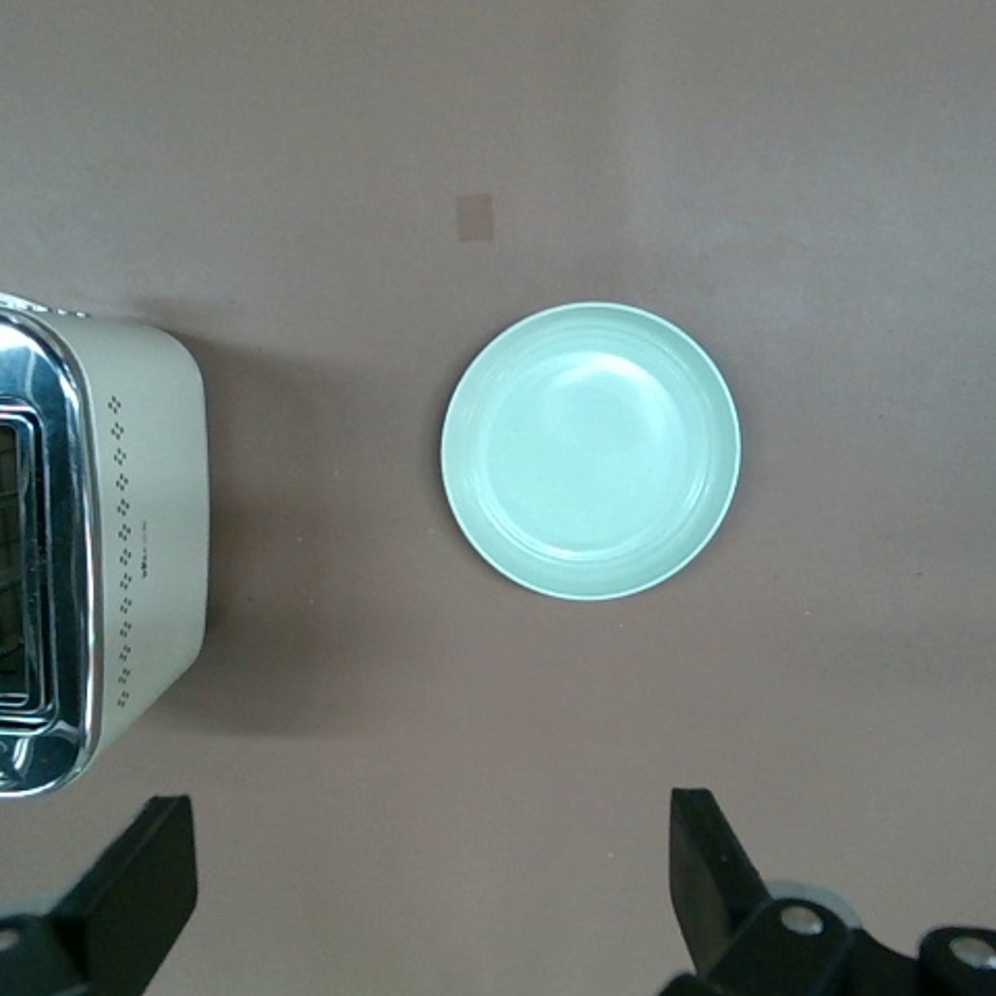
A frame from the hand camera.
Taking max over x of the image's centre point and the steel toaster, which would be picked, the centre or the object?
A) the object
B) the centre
B) the centre
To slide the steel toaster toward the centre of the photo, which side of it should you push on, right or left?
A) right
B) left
B) left
